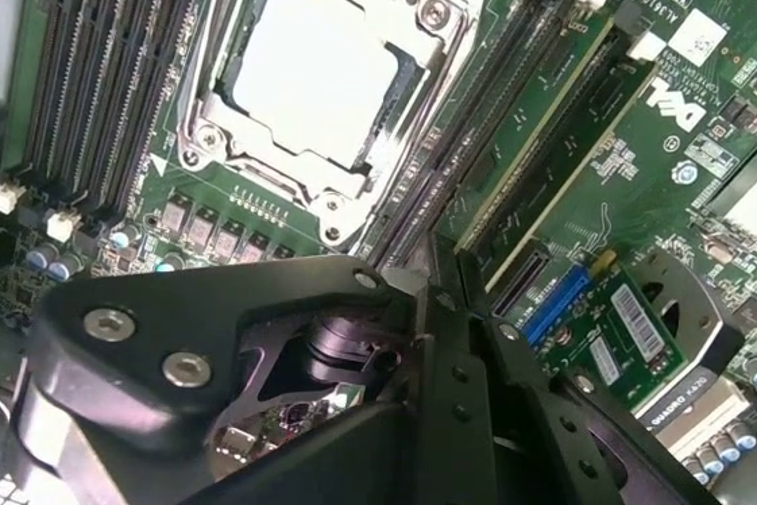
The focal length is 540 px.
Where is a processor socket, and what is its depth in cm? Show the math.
Pixel: (329, 76)
Opposite edges: (212, 4), (429, 124)
Span in pixels = sqrt((429 - 212)^2 + (124 - 4)^2) = 248 px
Physical span ≈ 7.5 cm
Depth = focal length * physical span / span in pixels = 540 * 7.5 / 248 = 16.3 cm
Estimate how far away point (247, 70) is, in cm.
16.6
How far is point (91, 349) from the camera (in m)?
0.068
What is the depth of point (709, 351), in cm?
13.5
